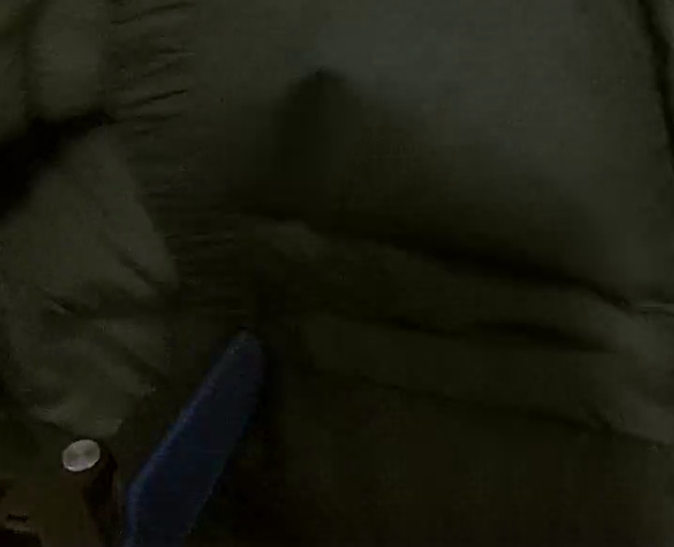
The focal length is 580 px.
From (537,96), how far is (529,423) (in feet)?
0.226

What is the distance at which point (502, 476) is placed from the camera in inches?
4.11

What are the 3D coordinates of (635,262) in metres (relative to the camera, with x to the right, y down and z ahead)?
(0.060, -0.001, 0.107)

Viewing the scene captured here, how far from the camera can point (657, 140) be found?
11.1cm

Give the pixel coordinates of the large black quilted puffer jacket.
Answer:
[592, 29]

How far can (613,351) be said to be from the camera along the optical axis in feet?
0.348

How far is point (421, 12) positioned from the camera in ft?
0.418

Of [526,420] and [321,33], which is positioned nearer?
[526,420]

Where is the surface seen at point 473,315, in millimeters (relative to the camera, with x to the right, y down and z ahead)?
(27, 9, 117)

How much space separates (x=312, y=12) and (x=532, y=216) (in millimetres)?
76

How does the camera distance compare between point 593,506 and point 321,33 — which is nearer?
point 593,506

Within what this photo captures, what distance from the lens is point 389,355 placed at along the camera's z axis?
4.89 inches

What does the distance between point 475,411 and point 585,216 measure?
0.149ft

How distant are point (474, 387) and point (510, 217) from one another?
0.035m

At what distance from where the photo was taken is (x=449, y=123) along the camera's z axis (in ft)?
0.389

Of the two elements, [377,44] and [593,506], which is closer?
[593,506]

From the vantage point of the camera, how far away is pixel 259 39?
14.3 centimetres

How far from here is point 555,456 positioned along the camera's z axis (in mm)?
103
